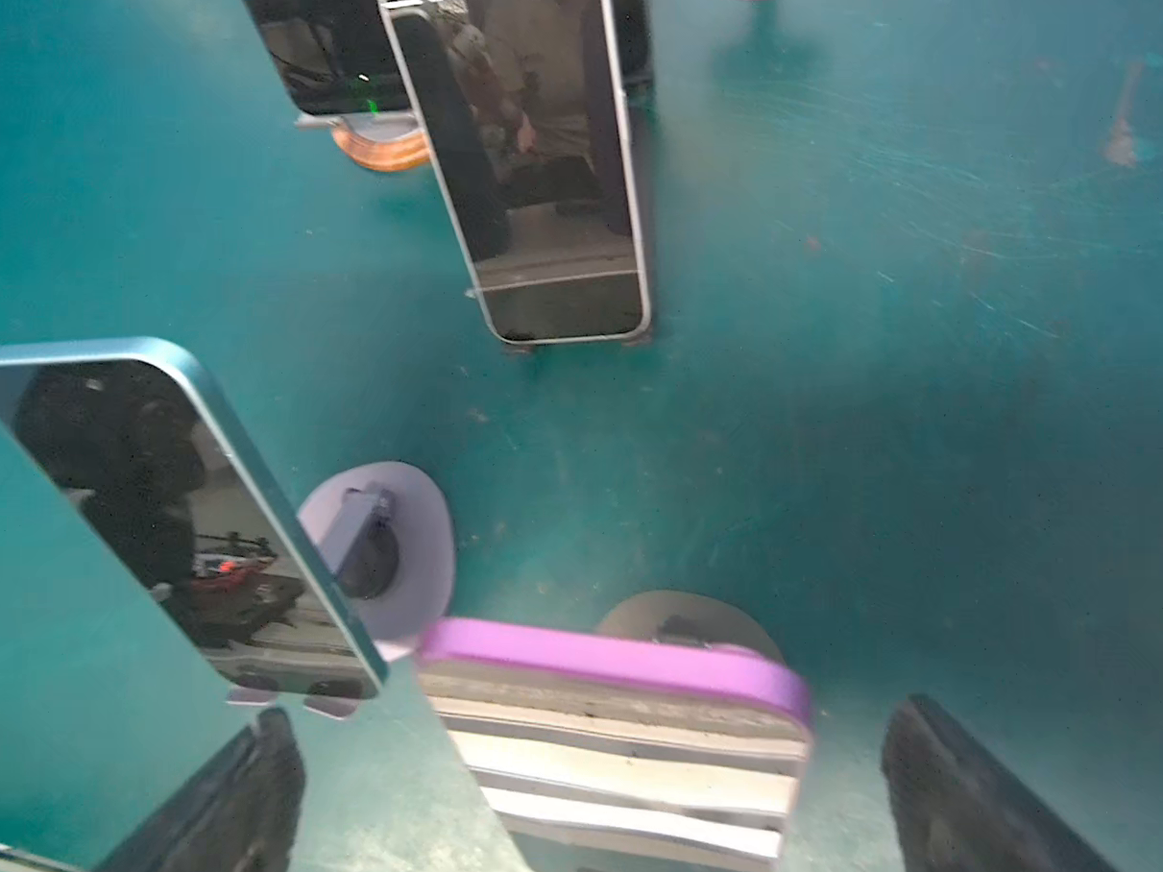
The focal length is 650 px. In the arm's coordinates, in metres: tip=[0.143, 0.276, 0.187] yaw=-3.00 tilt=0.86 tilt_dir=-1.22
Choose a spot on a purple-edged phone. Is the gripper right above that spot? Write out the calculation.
Purple-edged phone: pixel (619, 759)
Going straight down, the gripper lands at: (600, 724)
Error right in the image ≈ 0.001 m
Error up in the image ≈ -0.007 m
Image right, in the arm's axes = (cos(yaw), sin(yaw)) = (cos(-3.00), sin(-3.00)) = (-0.990, -0.141)
Image up, in the arm's axes = (-sin(yaw), cos(yaw)) = (0.141, -0.990)
Move = error right · image right + error up · image up = 0.001 · (-0.990, -0.141) + (-0.007) · (0.141, -0.990) = (-0.002, 0.007) m
New position = tip + move = (0.143, 0.276) + (-0.002, 0.007) = (0.141, 0.283) m
Distance to move = √((-0.002)² + 0.007²) = 0.007 m
Lined up (within 0.02 m)? 0.007 < 0.02, so yes
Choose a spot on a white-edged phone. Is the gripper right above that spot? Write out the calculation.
White-edged phone: pixel (530, 140)
Going straight down, the gripper lands at: (600, 724)
Error right in the image ≈ -0.032 m
Error up in the image ≈ 0.164 m
Image right, in the arm's axes = (cos(yaw), sin(yaw)) = (cos(-3.00), sin(-3.00)) = (-0.990, -0.141)
Image up, in the arm's axes = (-sin(yaw), cos(yaw)) = (0.141, -0.990)
Move = error right · image right + error up · image up = -0.032 · (-0.990, -0.141) + 0.164 · (0.141, -0.990) = (0.055, -0.158) m
New position = tip + move = (0.143, 0.276) + (0.055, -0.158) = (0.198, 0.118) m
Distance to move = √(0.055² + (-0.158)²) = 0.167 m
Lined up (within 0.02 m)? 0.167 ≥ 0.02, so no
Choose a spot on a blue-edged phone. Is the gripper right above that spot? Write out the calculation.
Blue-edged phone: pixel (170, 517)
Going straight down, the gripper lands at: (600, 724)
Error right in the image ≈ -0.134 m
Error up in the image ≈ 0.044 m
Image right, in the arm's axes = (cos(yaw), sin(yaw)) = (cos(-3.00), sin(-3.00)) = (-0.990, -0.141)
Image up, in the arm's axes = (-sin(yaw), cos(yaw)) = (0.141, -0.990)
Move = error right · image right + error up · image up = -0.134 · (-0.990, -0.141) + 0.044 · (0.141, -0.990) = (0.139, -0.025) m
New position = tip + move = (0.143, 0.276) + (0.139, -0.025) = (0.282, 0.251) m
Distance to move = √(0.139² + (-0.025)²) = 0.141 m
Lined up (within 0.02 m)? 0.141 ≥ 0.02, so no
